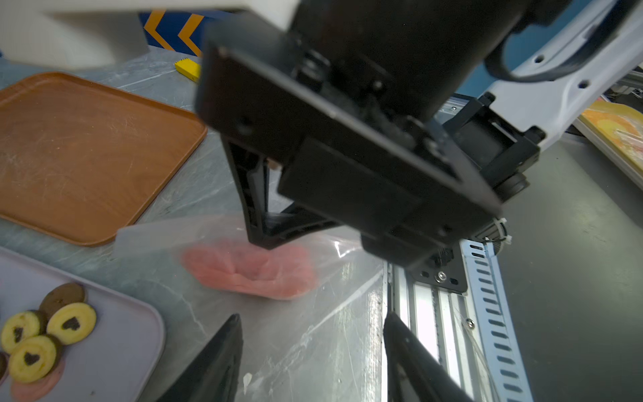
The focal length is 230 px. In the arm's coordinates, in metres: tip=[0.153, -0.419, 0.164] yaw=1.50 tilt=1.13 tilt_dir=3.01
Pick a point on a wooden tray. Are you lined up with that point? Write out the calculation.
Wooden tray: pixel (94, 144)
Spot straight below the gripper: (295, 355)
Error right in the image ~ -0.290 m
Error up in the image ~ 0.227 m
Image right, in the arm's axes = (cos(yaw), sin(yaw)) = (cos(1.50), sin(1.50)) = (0.071, 0.997)
Image up, in the arm's axes = (-sin(yaw), cos(yaw)) = (-0.997, 0.071)
Move = error right * image right + error up * image up = -0.290 * (0.071, 0.997) + 0.227 * (-0.997, 0.071) = (-0.247, -0.273) m
Target = tip + move = (0.153, -0.419) + (-0.247, -0.273) = (-0.094, -0.692) m
Distance to move = sqrt((-0.247)**2 + (-0.273)**2) = 0.368 m
Lined up (within 0.02 m)? 0.368 >= 0.02, so no
